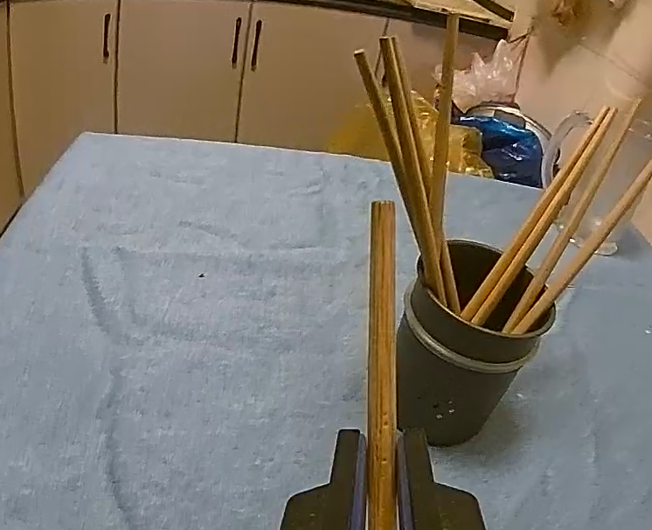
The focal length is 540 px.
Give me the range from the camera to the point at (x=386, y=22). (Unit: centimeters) 135 cm
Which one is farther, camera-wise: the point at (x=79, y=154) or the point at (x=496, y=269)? The point at (x=79, y=154)
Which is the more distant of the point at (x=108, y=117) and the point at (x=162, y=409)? The point at (x=108, y=117)
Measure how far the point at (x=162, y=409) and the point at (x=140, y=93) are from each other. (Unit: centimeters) 134 cm
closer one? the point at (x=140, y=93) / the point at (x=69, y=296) The point at (x=69, y=296)
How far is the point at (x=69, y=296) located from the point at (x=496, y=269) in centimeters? 29 cm
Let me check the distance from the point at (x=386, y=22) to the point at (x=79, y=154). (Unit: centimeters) 106 cm
